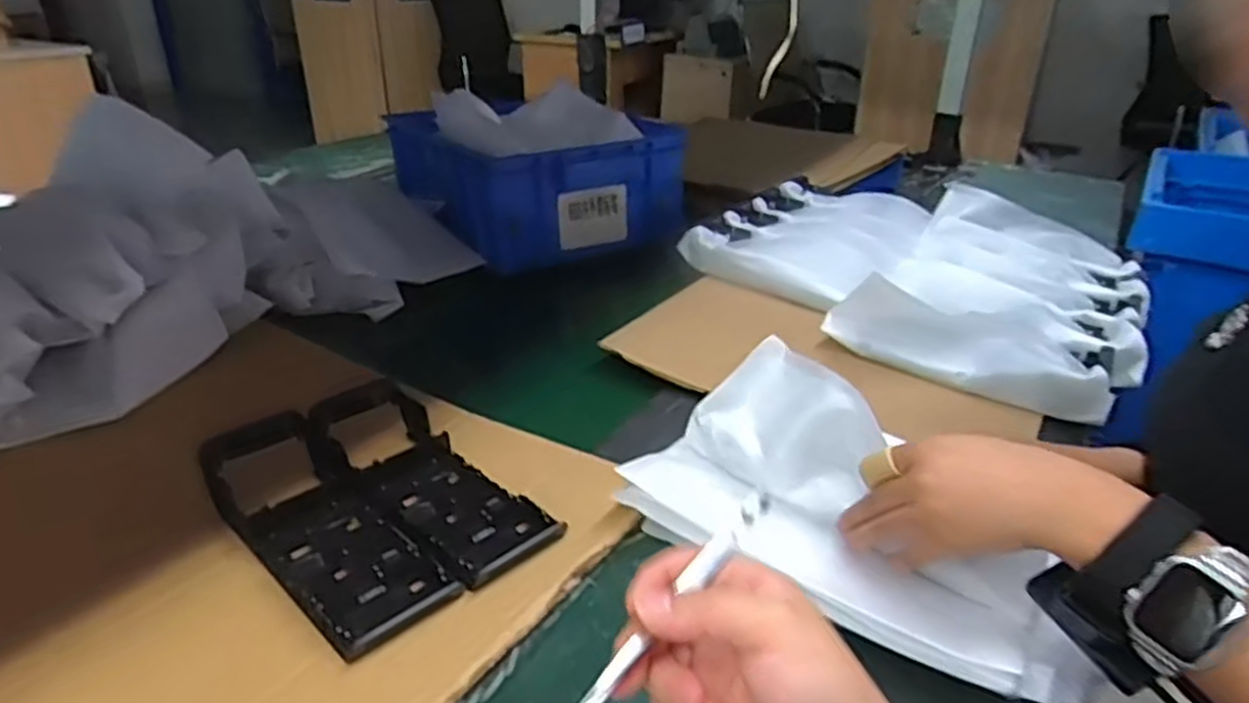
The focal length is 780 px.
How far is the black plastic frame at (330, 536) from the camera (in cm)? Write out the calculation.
Opposite edges: (234, 428), (407, 628)
Actual span ≈ 17.1 cm
Apparent span = sqrt((407 - 234)^2 + (628 - 428)^2) = 264 px
Distance = focal length * actual span / apparent span = 780 * 17.1 / 264 = 50.5 cm
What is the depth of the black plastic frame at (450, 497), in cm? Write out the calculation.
Opposite edges: (322, 400), (522, 561)
Actual span ≈ 18.5 cm
Apparent span = sqrt((522 - 322)^2 + (561 - 400)^2) = 257 px
Distance = focal length * actual span / apparent span = 780 * 18.5 / 257 = 56.1 cm
